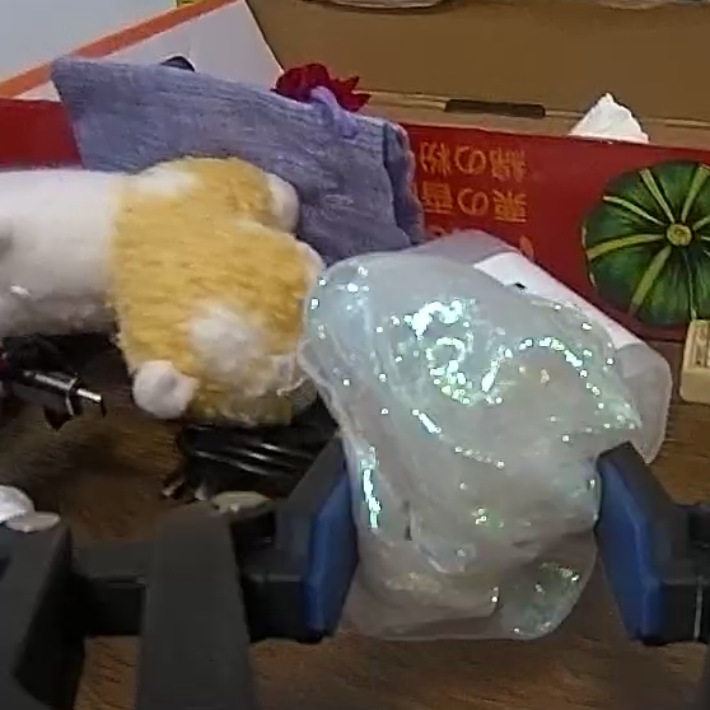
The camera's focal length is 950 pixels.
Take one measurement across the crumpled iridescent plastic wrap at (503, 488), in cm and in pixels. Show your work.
Actual span: about 6.0 cm
Edge pixels: (461, 261), (532, 638)
Span in pixels = sqrt((532 - 461)^2 + (638 - 261)^2) = 384 px
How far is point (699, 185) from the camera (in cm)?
28.6
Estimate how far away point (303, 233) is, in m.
0.29
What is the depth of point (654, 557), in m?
0.10
